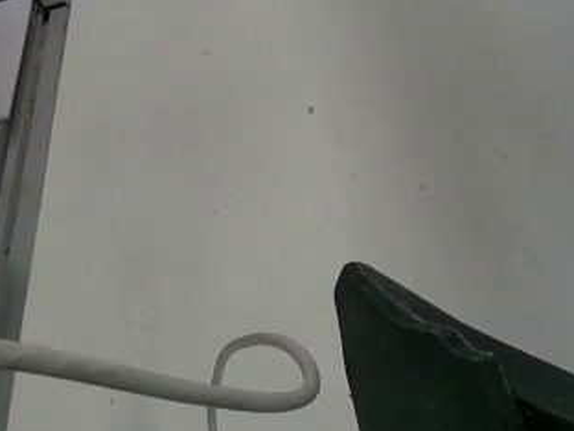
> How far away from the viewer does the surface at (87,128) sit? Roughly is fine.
Around 22 inches
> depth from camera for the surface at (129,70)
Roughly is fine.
Around 23 inches
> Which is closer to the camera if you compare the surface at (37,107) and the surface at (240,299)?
The surface at (240,299)
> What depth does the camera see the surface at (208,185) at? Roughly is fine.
Around 20 inches
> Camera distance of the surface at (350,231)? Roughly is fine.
Around 18 inches
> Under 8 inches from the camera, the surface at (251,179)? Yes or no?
No
